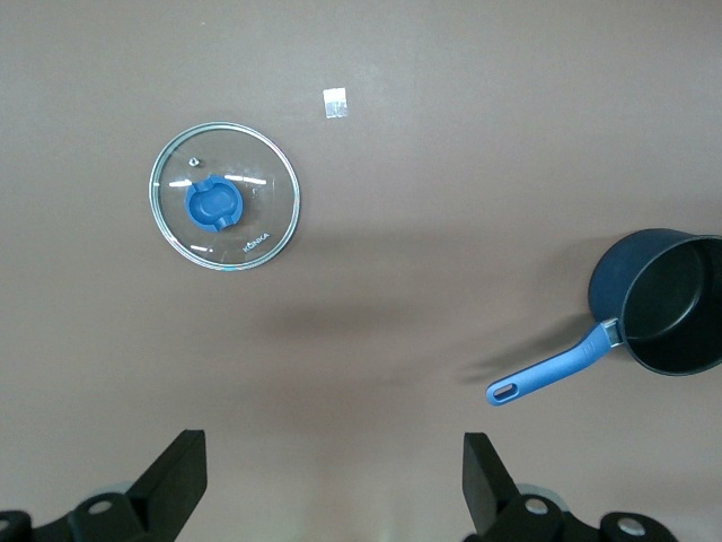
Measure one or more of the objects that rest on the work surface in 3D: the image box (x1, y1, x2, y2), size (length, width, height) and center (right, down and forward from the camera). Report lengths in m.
glass pot lid: [149, 122, 300, 271], [0.166, 0.165, 0.056], [-0.156, -0.076, 0.486] m

